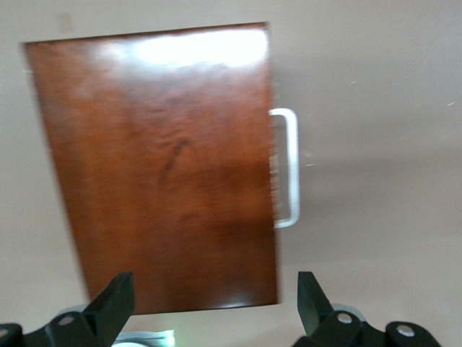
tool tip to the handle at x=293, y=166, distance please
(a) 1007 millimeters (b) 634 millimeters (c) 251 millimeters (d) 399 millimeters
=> d
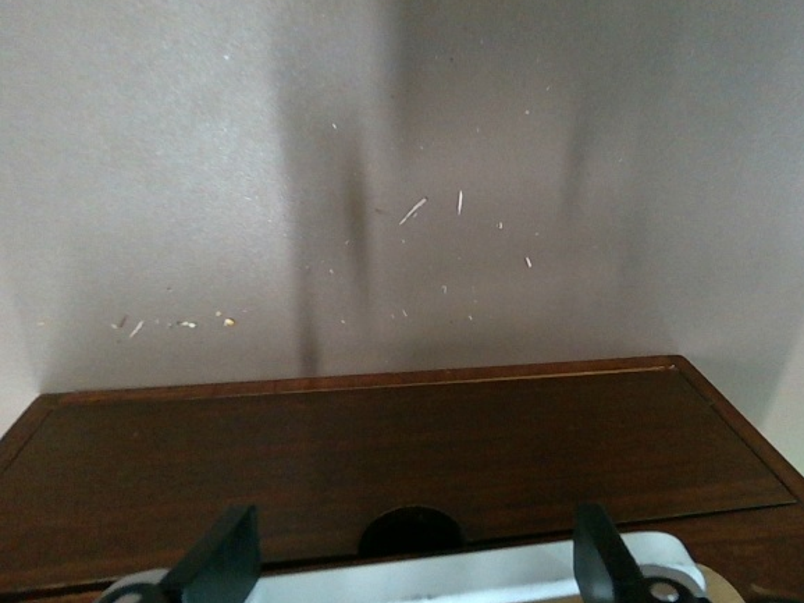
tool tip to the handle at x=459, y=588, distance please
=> 24 millimeters
